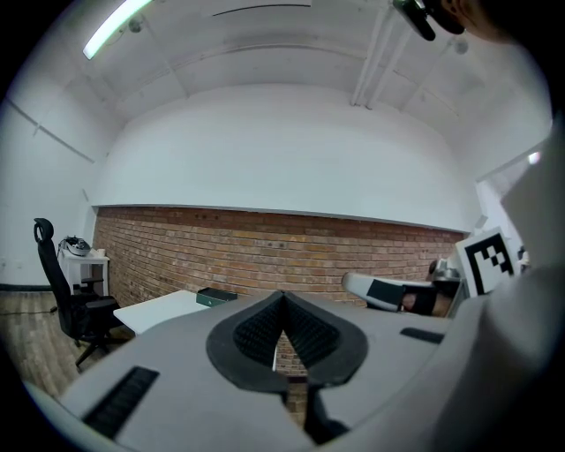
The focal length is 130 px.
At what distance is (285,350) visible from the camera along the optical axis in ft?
2.740

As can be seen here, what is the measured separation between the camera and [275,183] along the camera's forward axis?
2.990ft

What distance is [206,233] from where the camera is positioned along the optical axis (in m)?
0.996

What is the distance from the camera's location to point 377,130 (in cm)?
103.0

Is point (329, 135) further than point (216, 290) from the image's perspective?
Yes

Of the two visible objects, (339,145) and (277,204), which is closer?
(277,204)

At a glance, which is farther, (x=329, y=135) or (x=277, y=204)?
(x=329, y=135)

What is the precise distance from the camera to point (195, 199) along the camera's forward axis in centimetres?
90.0

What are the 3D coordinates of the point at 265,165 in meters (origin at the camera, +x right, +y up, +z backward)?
(-0.125, 0.453, -0.940)

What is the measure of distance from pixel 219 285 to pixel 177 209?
2.565 feet

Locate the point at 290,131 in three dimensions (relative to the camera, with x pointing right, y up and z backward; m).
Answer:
(0.075, 0.808, -1.003)

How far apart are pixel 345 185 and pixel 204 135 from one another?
1341mm

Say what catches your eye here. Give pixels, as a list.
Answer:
- table [155,309]

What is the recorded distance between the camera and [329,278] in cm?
92.2

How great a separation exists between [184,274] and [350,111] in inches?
88.36

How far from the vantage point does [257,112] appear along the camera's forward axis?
42.02 inches

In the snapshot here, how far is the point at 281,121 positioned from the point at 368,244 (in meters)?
1.310

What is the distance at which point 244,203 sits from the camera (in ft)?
2.910
